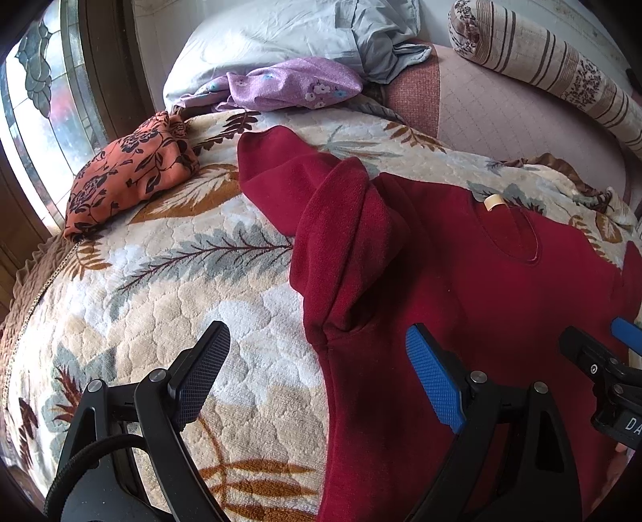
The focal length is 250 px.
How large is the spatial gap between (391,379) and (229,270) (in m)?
0.147

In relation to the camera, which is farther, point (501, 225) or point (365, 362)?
point (501, 225)

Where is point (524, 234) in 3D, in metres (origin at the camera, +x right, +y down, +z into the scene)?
(0.229, -0.031, 0.201)

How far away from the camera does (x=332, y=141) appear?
331mm

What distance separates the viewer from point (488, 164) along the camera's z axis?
321 mm

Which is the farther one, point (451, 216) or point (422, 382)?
point (451, 216)

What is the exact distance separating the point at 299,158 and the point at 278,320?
0.439ft

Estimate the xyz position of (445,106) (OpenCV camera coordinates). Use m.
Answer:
(0.231, -0.282, 0.336)

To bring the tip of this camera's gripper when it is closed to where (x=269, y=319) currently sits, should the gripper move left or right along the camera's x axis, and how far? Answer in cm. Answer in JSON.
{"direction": "left", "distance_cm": 3.3}

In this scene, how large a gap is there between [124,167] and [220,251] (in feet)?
0.716

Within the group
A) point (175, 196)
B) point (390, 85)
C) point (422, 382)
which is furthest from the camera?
point (390, 85)

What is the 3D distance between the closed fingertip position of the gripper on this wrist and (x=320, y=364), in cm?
2.5

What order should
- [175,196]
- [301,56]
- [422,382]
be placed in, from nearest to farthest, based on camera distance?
[422,382] → [175,196] → [301,56]

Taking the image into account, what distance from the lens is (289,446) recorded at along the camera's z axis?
0.113 m

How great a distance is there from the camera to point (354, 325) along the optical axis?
14.4 centimetres

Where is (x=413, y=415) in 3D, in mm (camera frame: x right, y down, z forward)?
(55, 87, 115)

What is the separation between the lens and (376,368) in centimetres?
13.0

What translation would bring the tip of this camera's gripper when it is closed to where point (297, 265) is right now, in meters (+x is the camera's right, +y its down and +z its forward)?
(-0.012, -0.034, 0.015)

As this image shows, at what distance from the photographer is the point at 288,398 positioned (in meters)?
0.133

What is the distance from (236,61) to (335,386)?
55.5 centimetres

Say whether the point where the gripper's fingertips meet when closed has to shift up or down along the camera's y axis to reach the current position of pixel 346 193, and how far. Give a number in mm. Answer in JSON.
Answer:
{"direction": "up", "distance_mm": 73}

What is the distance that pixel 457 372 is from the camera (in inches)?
2.85

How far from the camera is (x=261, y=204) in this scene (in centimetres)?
23.1

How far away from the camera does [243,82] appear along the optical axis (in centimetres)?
34.8

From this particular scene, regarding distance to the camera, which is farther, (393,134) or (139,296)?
(393,134)

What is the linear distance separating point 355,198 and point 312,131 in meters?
0.275

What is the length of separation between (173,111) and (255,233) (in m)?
0.435
